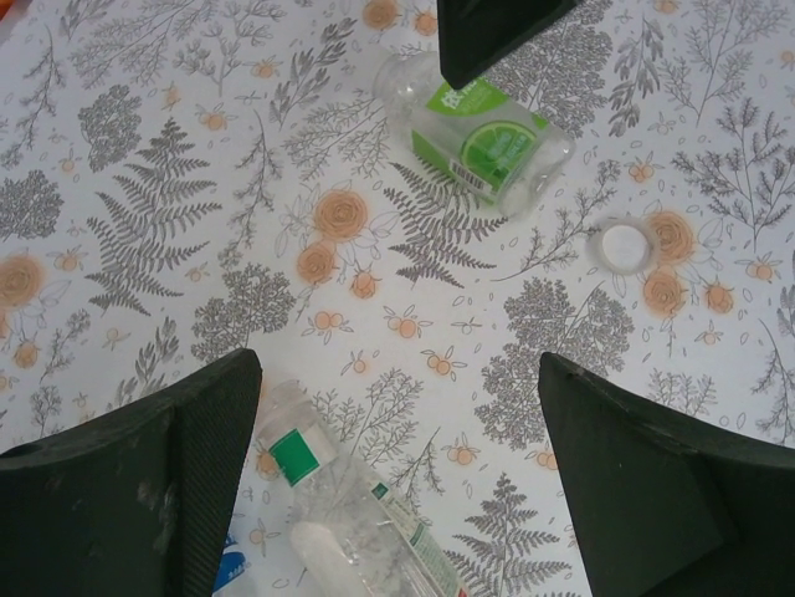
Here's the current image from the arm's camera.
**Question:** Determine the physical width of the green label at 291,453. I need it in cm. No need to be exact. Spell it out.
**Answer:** Two centimetres.

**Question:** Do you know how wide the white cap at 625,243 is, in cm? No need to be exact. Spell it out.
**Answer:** Four centimetres.

